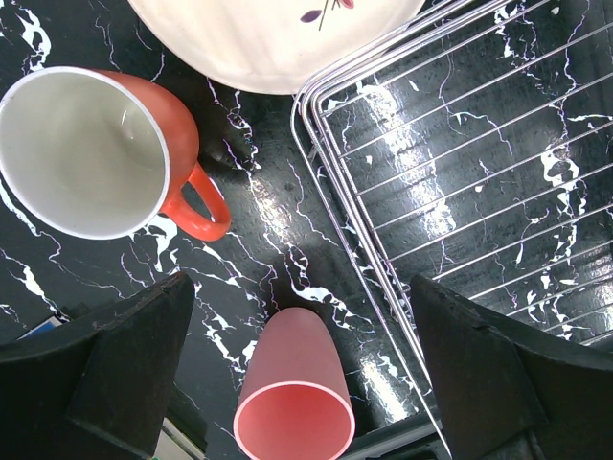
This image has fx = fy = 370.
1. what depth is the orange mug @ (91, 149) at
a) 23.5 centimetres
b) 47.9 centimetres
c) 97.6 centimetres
a)
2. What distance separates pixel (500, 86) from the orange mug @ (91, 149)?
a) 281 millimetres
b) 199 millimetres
a)
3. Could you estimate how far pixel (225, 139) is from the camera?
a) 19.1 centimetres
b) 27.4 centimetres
b)
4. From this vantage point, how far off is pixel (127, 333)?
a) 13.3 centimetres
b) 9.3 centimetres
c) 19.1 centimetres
b)
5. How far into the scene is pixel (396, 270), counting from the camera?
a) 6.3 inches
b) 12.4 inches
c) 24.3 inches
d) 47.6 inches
b)
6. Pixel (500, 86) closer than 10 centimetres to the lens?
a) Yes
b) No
b)
